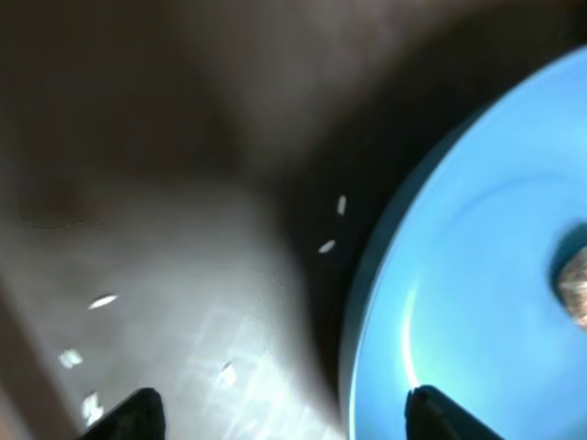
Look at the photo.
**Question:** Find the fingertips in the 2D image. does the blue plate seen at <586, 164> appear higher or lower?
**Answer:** Higher.

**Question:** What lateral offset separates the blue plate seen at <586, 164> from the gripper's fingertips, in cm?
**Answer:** Right 11.5 cm.

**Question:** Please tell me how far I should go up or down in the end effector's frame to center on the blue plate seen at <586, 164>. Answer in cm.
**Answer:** Up 2.6 cm.

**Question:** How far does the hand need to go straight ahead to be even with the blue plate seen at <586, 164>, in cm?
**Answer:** Approximately 9.8 cm.

